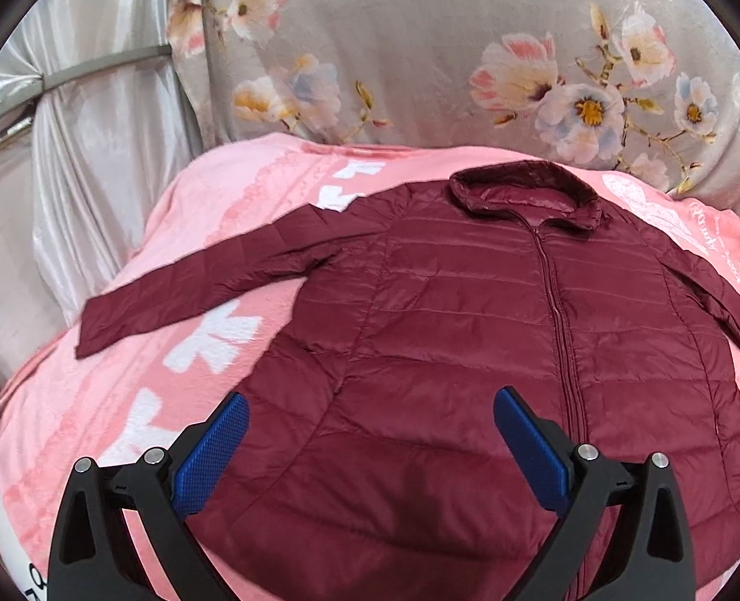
Please tell me whether point (486, 280) or point (298, 135) is farther from the camera.
point (298, 135)

point (454, 479) or point (345, 405) nearer to camera
point (454, 479)

Depth check: is point (426, 115) in front of point (419, 73) from the camera's point of view?
no

